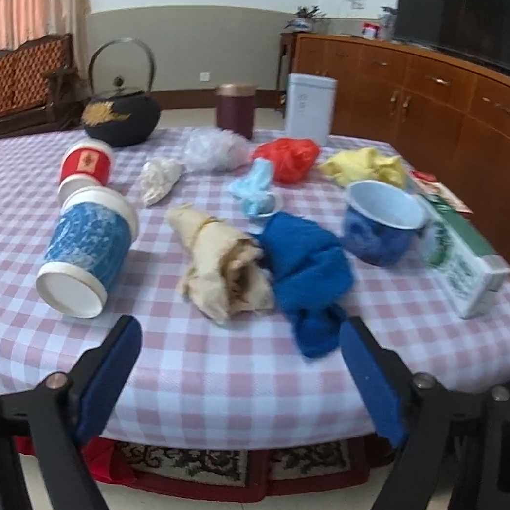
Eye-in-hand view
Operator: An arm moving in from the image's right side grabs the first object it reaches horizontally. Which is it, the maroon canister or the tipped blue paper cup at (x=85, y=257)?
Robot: The maroon canister.
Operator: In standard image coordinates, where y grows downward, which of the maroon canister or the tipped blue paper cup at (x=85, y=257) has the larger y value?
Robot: The tipped blue paper cup.
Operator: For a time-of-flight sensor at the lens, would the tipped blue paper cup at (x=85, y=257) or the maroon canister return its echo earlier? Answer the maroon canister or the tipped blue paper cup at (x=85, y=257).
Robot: The tipped blue paper cup.
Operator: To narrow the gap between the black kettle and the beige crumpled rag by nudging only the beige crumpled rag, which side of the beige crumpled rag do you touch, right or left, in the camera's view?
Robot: Right.
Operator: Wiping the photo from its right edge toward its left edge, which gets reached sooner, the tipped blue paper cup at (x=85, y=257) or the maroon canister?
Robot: The maroon canister.
